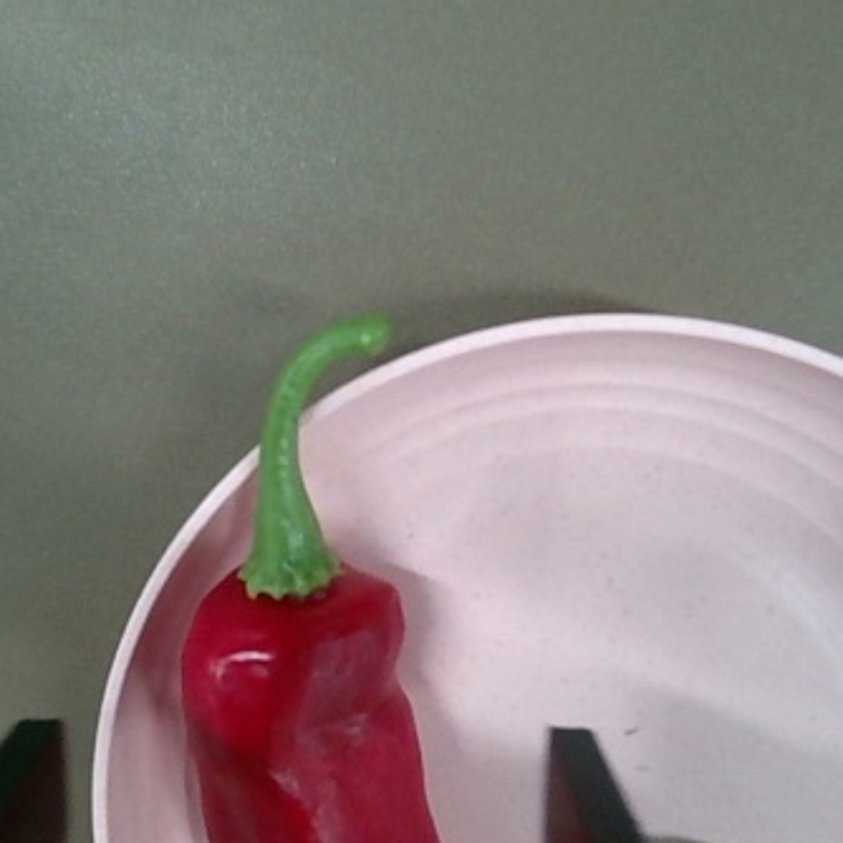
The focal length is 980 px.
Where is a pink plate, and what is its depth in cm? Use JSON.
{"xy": [813, 644], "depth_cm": 19.8}
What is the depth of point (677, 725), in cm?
20.4
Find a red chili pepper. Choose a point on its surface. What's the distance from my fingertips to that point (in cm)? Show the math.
Where the fingertips would meet: pixel (304, 797), depth ~ 16.4 cm
Red chili pepper: pixel (309, 783), depth ~ 17.2 cm
Forward = object depth - fingertip depth = 17.2 - 16.4 = 0.8 cm
Right of the fingertips ~ 0.0 cm
Down from the fingertips ~ 0.1 cm
Distance = sqrt(forward**2 + right**2 + down**2) = sqrt(0.8**2 + 0.0**2 + 0.1**2) = 0.8 cm
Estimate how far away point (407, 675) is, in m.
0.21
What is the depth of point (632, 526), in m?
0.20
